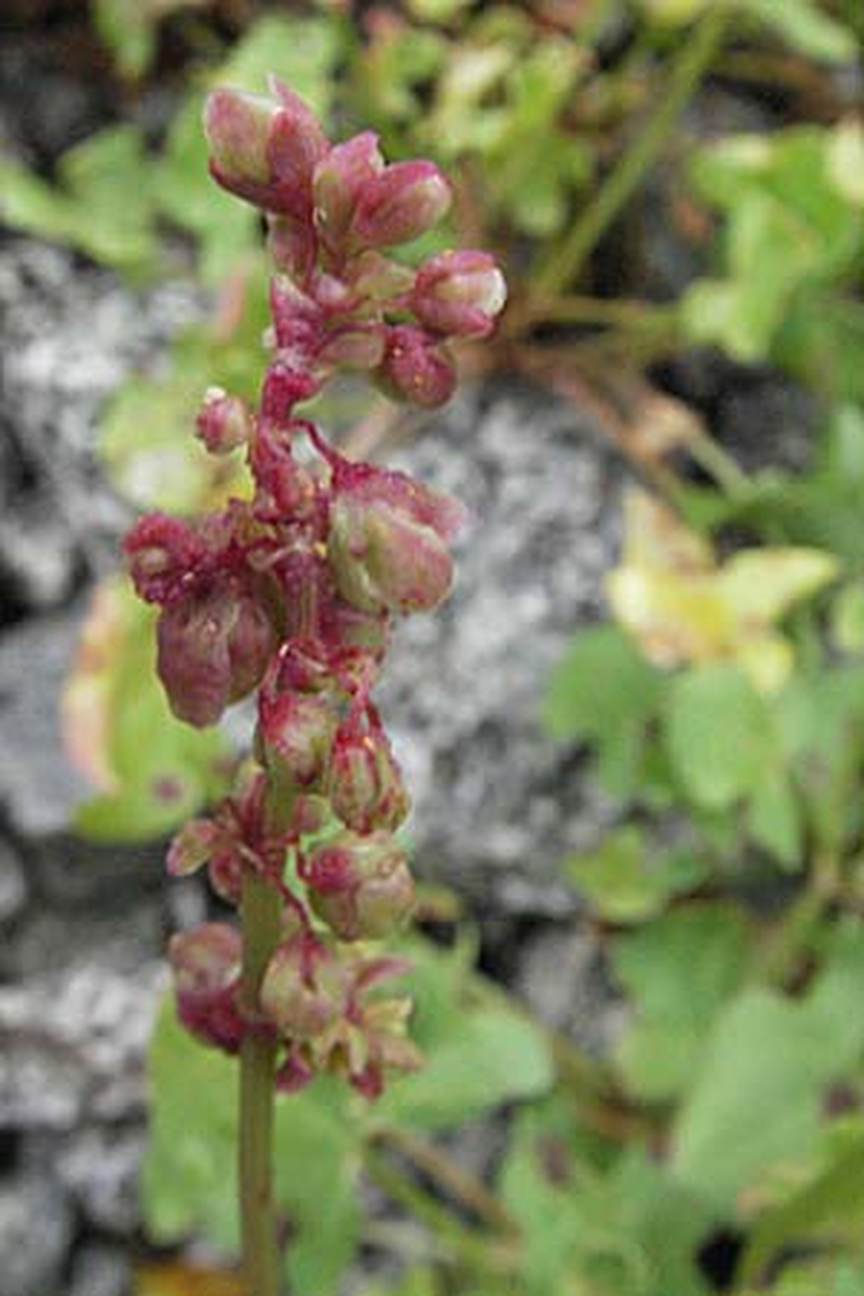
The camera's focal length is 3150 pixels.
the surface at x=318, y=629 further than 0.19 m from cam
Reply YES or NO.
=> NO.
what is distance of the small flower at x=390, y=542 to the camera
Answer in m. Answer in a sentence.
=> The camera is separated from the small flower at x=390, y=542 by 0.126 m.
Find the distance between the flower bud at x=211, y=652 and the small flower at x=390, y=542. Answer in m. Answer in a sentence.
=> The direct distance between the flower bud at x=211, y=652 and the small flower at x=390, y=542 works out to 0.010 m.
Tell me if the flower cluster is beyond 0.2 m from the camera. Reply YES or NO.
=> NO.
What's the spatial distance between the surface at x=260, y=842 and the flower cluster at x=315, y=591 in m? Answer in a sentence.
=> The real-world distance between the surface at x=260, y=842 and the flower cluster at x=315, y=591 is approximately 0.015 m.
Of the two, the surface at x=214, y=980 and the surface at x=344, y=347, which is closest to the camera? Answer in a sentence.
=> In this photo, of the surface at x=214, y=980 and the surface at x=344, y=347, the one closer to the camera is the surface at x=344, y=347.
